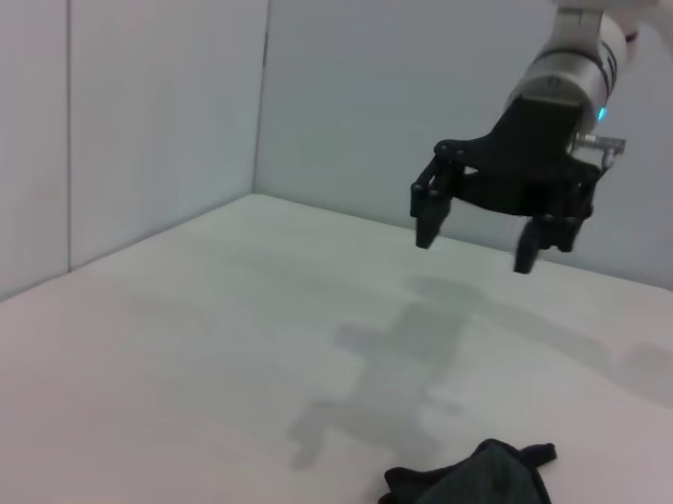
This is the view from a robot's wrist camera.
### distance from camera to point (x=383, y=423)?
Around 470 mm.

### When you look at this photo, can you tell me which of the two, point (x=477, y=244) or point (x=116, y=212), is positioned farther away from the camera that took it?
Point (x=477, y=244).

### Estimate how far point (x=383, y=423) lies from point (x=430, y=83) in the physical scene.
Around 514 mm.

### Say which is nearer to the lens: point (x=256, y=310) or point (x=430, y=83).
Point (x=256, y=310).

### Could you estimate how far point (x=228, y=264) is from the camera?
Around 700 mm.

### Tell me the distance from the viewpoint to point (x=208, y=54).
Around 771 mm.

